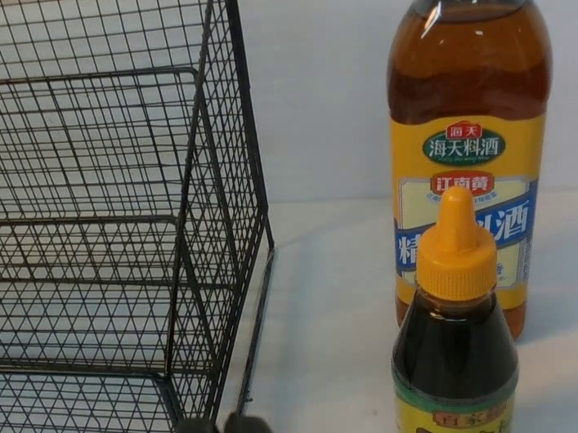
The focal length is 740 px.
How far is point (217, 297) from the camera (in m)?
0.487
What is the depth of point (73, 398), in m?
0.502
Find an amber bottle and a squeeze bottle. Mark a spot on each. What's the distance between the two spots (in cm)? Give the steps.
Amber bottle: pixel (463, 95), depth: about 35.5 cm
Squeeze bottle: pixel (455, 358), depth: about 32.6 cm
Difference in the image plane: about 12.3 cm
Depth difference = 35.5 - 32.6 = 2.9 cm
Straight-line distance = sqrt(difference in the image plane^2 + depth difference^2) = sqrt(12.3^2 + 2.9^2) = 12.6 cm
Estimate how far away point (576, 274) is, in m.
0.497
